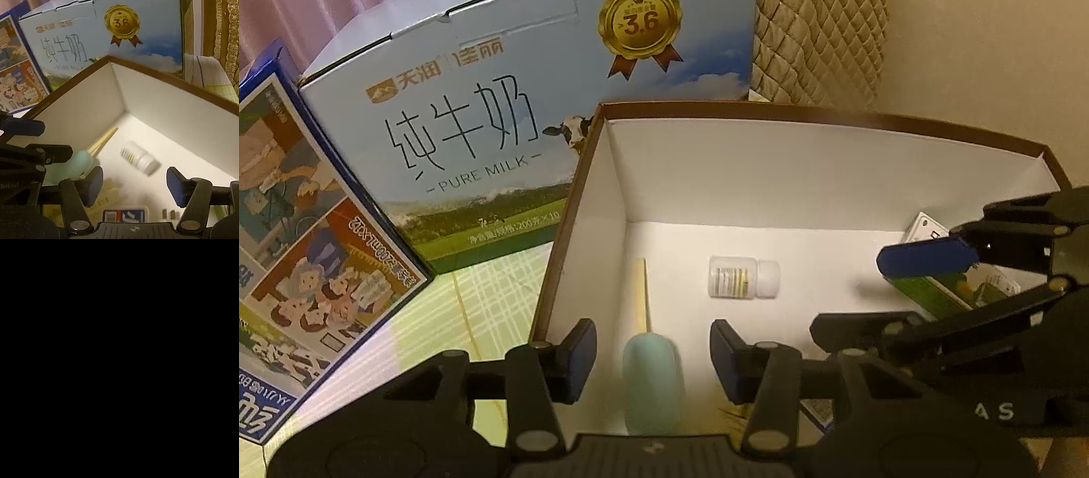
Please tell me the depth of pixel (238, 128) as seen from the camera. -> Approx. 157 millimetres
Looking at this photo, is the small pill bottle seen at (140, 157) farther from the camera than pixel (165, 20)? -> Yes
If I'm looking through this camera, how far away is pixel (42, 137)? -> Approx. 234 millimetres
Estimate the distance from the camera to pixel (229, 96). -> Approx. 306 millimetres
Not the pixel distance, the real one: how far is pixel (229, 96) from the small pill bottle seen at (140, 157)? -> Approx. 207 millimetres
Of pixel (145, 117) and pixel (216, 79), is the latter farther from the camera? -> Yes
Report the depth value at pixel (211, 59). -> Approx. 391 millimetres
